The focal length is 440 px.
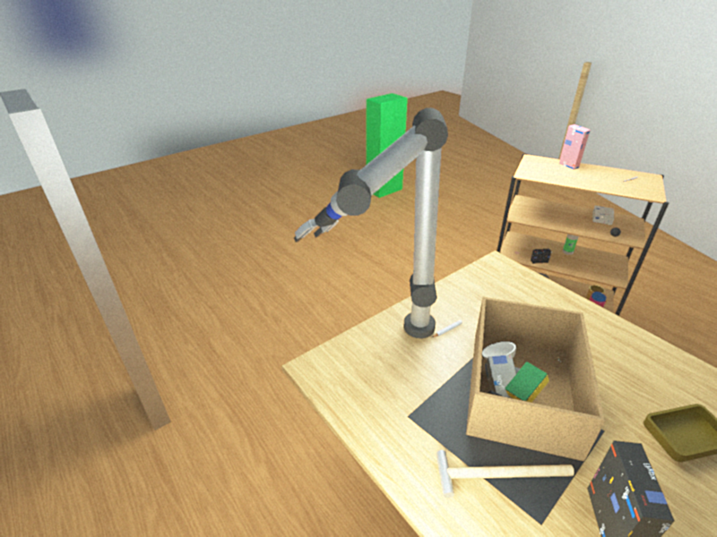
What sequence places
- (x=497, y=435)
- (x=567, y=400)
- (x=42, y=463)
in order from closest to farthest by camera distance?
(x=497, y=435) < (x=567, y=400) < (x=42, y=463)

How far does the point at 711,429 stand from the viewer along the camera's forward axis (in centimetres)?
122.1

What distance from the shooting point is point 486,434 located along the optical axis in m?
1.194

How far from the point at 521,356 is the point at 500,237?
87.9 centimetres

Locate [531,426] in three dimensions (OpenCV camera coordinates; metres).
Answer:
(0.440, 0.401, 1.129)

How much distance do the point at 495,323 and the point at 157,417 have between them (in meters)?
1.492

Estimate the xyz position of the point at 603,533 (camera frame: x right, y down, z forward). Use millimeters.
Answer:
(547, 593, 992)

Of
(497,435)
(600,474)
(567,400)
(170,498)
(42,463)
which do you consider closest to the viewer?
(600,474)

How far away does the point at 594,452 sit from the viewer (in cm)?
117.2

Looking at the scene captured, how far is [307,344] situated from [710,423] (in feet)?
5.619

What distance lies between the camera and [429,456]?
3.824 ft

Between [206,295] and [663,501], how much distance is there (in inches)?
96.27

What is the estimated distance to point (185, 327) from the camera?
252.2 cm

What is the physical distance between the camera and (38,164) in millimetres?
1255

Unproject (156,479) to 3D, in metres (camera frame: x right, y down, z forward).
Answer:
(-0.816, 0.852, 1.797)

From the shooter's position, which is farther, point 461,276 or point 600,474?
point 461,276

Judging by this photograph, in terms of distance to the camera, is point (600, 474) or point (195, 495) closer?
point (600, 474)

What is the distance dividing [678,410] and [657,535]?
0.495m

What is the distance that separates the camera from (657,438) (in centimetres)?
119.3

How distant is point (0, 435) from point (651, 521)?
2.429m

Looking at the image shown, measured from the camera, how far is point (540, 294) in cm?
170.4

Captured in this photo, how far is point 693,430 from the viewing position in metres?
1.219
